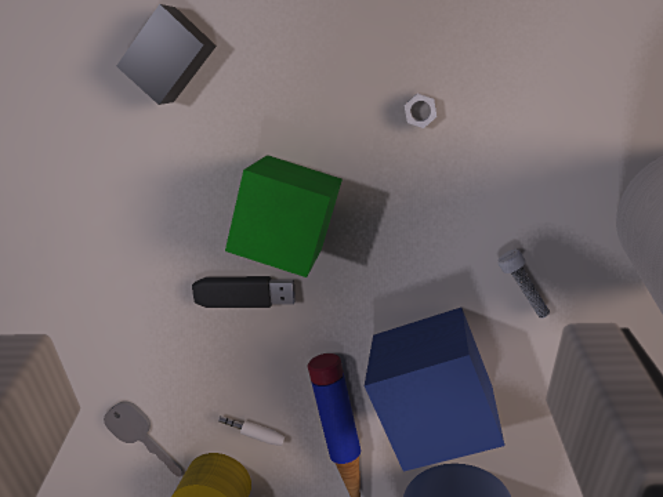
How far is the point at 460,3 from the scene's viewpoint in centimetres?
22.7

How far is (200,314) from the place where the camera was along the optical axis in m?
0.294

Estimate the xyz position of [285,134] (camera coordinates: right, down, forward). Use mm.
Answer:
(-21, -52, 256)

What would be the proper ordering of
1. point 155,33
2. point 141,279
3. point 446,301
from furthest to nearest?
1. point 141,279
2. point 446,301
3. point 155,33

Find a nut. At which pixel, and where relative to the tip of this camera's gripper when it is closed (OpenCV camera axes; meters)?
[420,122], offset (0.042, -0.075, 0.142)

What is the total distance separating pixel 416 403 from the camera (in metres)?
0.237

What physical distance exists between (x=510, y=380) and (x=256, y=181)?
0.162m

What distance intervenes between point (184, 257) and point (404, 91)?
0.446 feet

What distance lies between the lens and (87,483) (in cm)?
34.5

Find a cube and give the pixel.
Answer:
[433,391]

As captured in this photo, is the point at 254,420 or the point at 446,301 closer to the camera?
the point at 446,301

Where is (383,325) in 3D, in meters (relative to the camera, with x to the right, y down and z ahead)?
(0.026, 0.039, 0.280)

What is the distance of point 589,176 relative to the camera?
24.1 cm

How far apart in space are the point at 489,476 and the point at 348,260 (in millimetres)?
141

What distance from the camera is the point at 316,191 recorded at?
0.745 ft

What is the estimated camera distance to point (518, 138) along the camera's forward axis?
24.1 centimetres

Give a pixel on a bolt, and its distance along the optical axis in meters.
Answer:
(522, 279), 0.252 meters

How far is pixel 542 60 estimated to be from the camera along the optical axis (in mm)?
229

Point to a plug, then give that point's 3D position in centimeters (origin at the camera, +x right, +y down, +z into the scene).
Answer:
[243,291], at (-4.3, 2.2, 27.6)

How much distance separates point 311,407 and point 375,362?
67mm

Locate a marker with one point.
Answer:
[336, 417]

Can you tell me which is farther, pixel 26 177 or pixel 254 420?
pixel 254 420

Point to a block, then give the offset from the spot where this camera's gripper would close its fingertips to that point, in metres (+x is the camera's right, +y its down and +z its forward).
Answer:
[282, 214], offset (-0.016, -0.035, 0.134)
